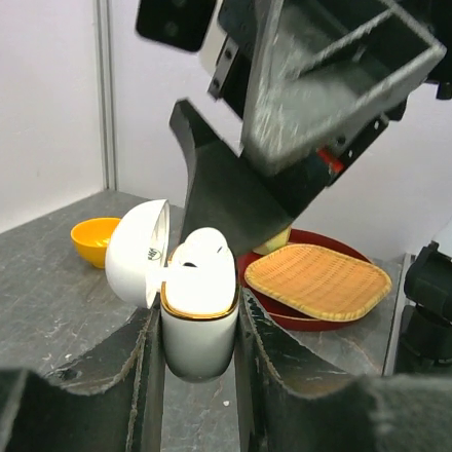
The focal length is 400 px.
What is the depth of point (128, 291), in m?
0.11
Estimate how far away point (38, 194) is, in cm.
87.5
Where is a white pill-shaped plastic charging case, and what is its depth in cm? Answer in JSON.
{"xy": [195, 285], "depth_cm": 11.4}
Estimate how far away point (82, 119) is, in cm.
93.2
